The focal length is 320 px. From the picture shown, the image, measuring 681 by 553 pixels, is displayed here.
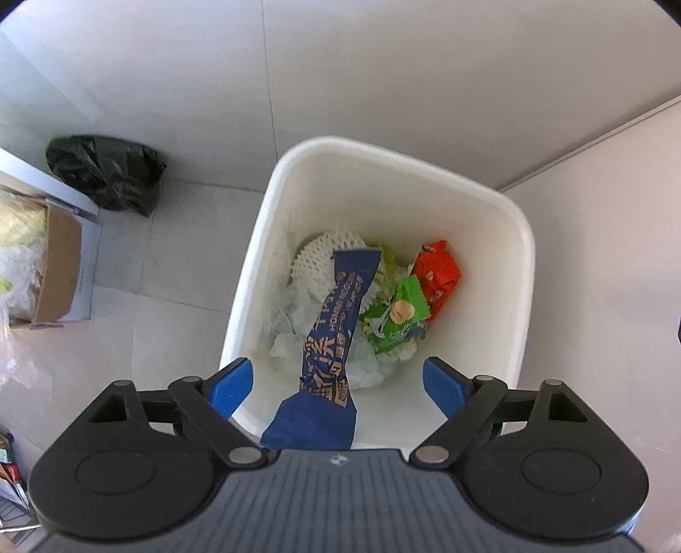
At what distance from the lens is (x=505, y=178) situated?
37.6 cm

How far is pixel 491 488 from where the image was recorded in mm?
49

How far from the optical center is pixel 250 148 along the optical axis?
16.97 inches

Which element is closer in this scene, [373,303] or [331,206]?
[331,206]

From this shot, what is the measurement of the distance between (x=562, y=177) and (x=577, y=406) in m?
0.321

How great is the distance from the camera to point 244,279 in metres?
0.203

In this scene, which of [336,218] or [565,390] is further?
[336,218]

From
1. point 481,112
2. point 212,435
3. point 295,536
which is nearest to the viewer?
point 295,536

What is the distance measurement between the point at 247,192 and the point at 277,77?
375mm

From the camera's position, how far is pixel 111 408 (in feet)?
0.240

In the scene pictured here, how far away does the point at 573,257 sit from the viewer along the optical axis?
0.261 m

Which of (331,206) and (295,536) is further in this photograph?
(331,206)

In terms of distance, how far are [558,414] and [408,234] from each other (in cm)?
27.3

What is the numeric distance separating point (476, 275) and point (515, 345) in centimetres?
8.7

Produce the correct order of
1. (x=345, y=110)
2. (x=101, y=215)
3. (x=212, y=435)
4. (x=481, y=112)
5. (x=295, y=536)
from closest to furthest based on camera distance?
(x=295, y=536) → (x=212, y=435) → (x=481, y=112) → (x=345, y=110) → (x=101, y=215)

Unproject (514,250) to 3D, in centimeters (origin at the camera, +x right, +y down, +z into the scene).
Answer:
(14.6, -3.0, 23.2)

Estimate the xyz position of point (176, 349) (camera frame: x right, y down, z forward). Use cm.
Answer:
(-34.0, 13.4, 59.8)

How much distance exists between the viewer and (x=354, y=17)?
0.586ft

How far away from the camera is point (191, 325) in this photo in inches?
23.77

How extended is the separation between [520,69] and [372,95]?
0.152 m

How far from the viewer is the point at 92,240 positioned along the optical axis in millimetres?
545

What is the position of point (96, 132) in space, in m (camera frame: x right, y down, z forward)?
(-0.417, -0.266, 0.377)
